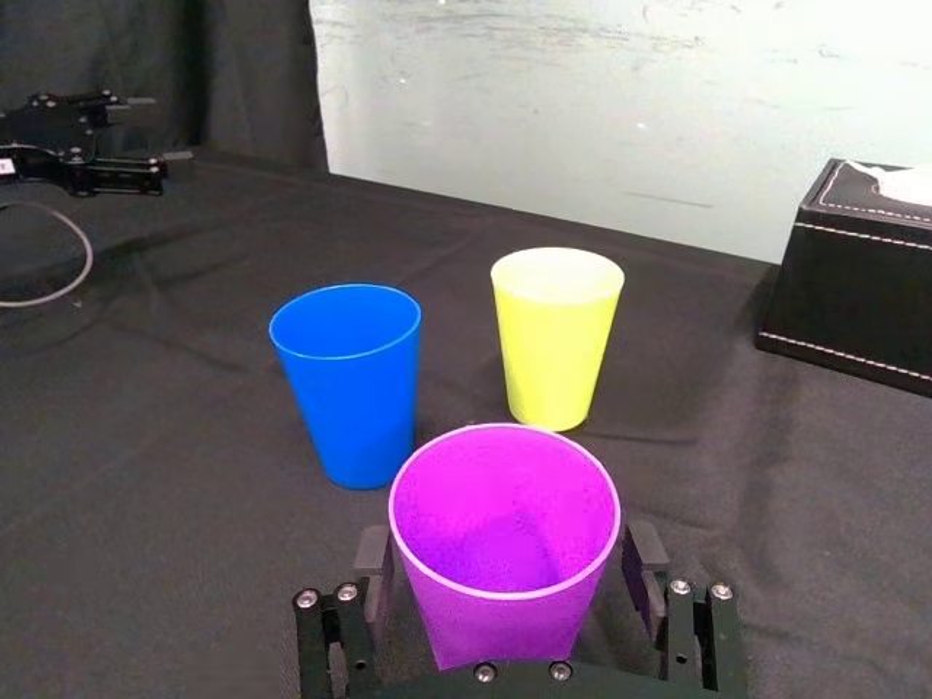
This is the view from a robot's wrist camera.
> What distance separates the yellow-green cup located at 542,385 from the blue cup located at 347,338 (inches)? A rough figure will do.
4 inches
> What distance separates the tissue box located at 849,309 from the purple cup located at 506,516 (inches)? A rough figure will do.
10 inches
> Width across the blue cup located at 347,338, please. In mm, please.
52 millimeters
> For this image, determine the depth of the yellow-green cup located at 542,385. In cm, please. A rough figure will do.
28 centimeters
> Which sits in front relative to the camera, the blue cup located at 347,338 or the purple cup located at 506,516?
the purple cup
